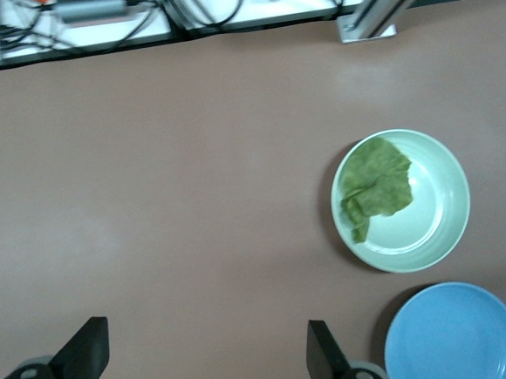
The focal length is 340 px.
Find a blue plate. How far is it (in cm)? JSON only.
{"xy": [447, 335], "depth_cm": 47.9}
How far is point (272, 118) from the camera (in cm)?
48.6
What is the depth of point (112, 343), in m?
0.46
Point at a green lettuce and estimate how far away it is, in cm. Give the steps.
Pixel: (375, 179)
Edge pixels: (348, 159), (392, 213)
Size in the image = √((392 − 348)² + (213 − 159)²) = 70 px
Physical size ≈ 10.3 cm
Distance from the camera = focal length × physical size ÷ size in the image = 340 × 10.3 ÷ 70 = 50.0 cm
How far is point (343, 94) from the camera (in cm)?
49.4
